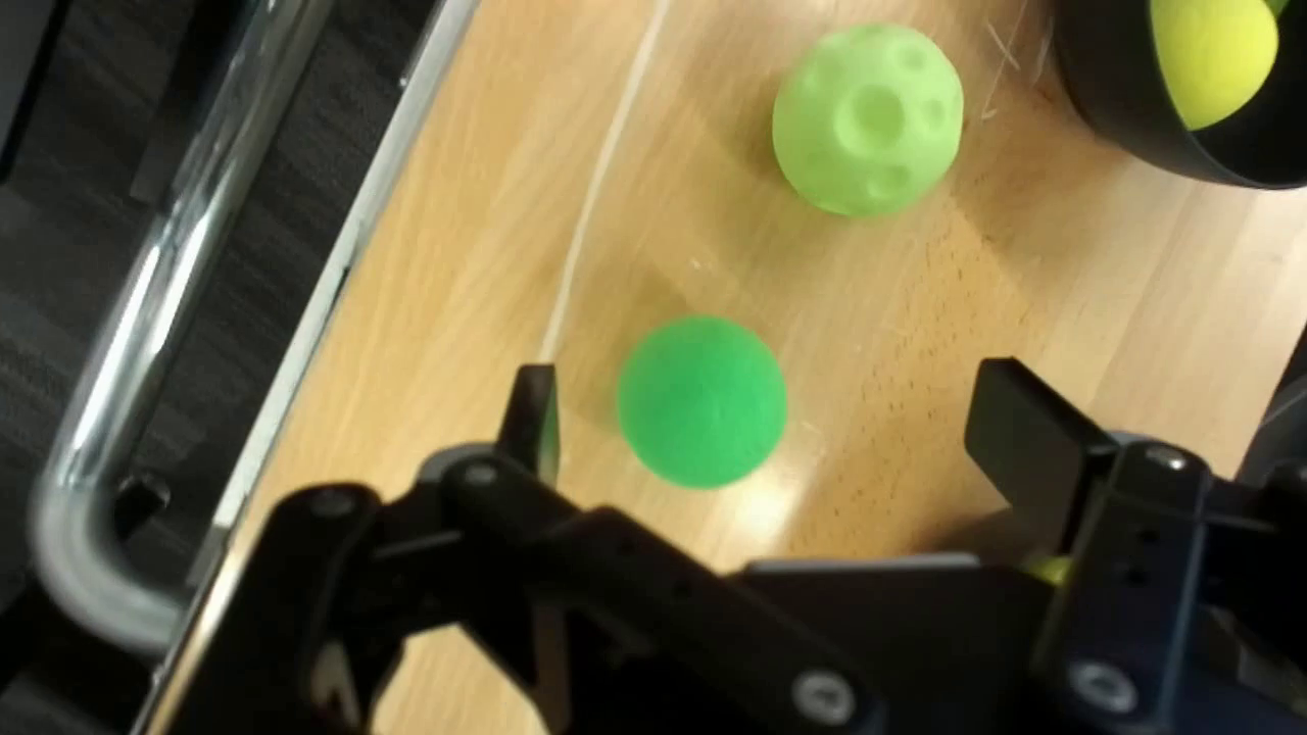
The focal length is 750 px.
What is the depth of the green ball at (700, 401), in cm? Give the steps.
Physical size ≈ 5.6 cm
Edge pixels: (662, 325), (740, 480)
Apparent size = √((740 − 662)² + (480 − 325)²) = 174 px
Depth = focal length × physical size / apparent size = 750 × 5.6 / 174 = 24.1 cm
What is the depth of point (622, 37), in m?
0.268
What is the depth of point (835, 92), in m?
0.225
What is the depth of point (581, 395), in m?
0.274
